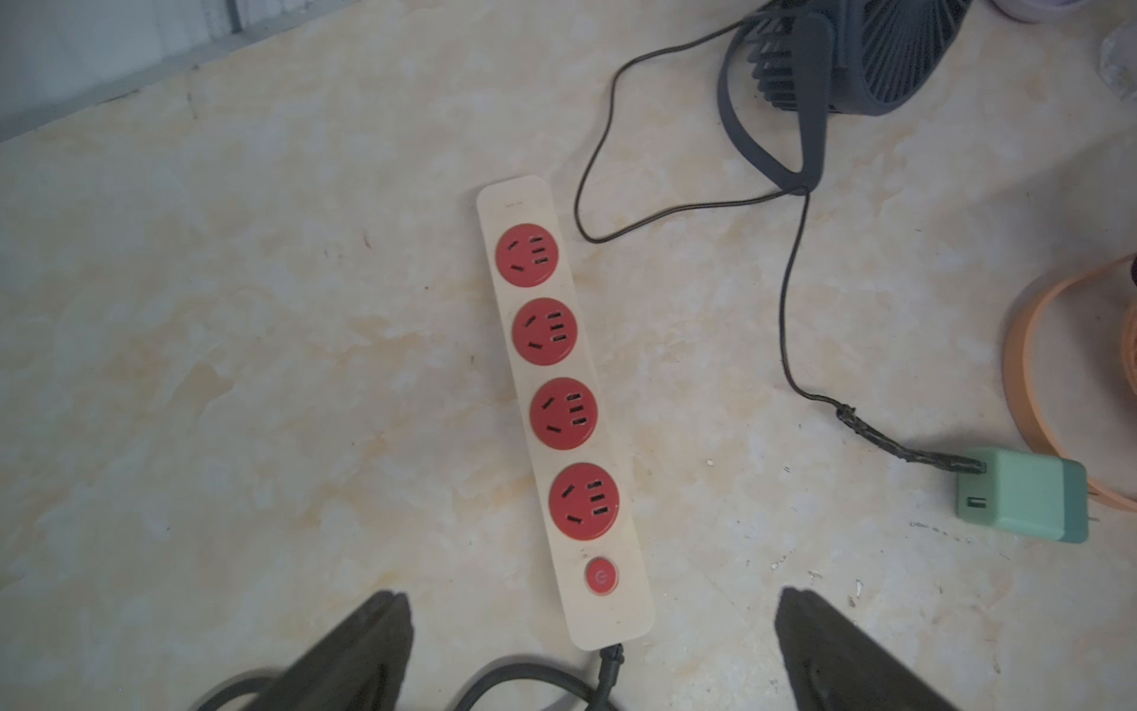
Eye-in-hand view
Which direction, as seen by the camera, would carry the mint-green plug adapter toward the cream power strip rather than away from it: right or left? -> left
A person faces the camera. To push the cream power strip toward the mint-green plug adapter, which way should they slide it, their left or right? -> left
